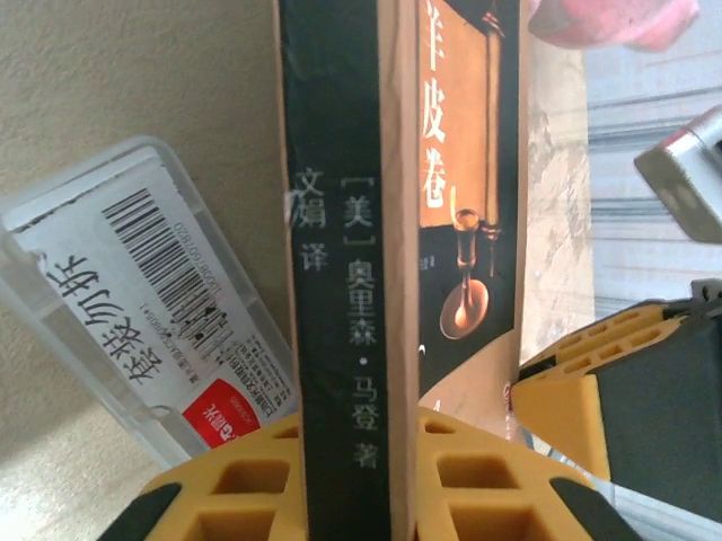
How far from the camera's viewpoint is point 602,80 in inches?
15.29

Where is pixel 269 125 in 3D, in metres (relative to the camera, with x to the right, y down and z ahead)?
(-0.026, -0.043, 0.131)

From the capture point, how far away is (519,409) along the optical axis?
0.469 ft

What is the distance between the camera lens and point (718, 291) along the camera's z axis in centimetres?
13.8

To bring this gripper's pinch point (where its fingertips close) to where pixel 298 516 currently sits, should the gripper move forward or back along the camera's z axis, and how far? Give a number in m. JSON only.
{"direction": "back", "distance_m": 0.037}

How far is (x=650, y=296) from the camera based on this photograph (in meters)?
0.451

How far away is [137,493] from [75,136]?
86 mm

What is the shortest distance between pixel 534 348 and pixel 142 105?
0.297 m

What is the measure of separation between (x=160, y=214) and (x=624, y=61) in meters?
0.428

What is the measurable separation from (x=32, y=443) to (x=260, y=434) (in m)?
0.054

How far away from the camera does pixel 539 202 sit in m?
0.303

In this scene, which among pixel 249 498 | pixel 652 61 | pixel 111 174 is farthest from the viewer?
pixel 652 61

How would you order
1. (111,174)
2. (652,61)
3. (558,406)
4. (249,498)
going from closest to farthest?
(249,498), (111,174), (558,406), (652,61)

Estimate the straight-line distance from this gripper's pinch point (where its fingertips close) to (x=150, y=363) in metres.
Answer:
0.049

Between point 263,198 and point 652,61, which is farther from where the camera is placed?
point 652,61

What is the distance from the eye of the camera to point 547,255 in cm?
32.5

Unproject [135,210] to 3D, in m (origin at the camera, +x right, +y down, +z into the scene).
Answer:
(-0.047, -0.013, 0.093)

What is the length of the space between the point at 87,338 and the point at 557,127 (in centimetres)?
32.8

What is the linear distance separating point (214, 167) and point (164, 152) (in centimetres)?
1.7

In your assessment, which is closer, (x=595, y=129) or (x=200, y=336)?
(x=200, y=336)

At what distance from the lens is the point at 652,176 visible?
139 millimetres

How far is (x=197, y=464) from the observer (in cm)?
6.9

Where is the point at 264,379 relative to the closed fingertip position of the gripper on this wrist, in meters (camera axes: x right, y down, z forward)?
(-0.026, -0.006, 0.024)

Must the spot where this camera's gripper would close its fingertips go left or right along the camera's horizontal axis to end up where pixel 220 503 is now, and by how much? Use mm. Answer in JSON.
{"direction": "left", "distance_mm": 20}

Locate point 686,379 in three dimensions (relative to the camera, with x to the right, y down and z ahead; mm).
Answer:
(87, 29, 115)

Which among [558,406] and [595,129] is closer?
[558,406]

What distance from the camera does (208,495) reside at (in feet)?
0.200
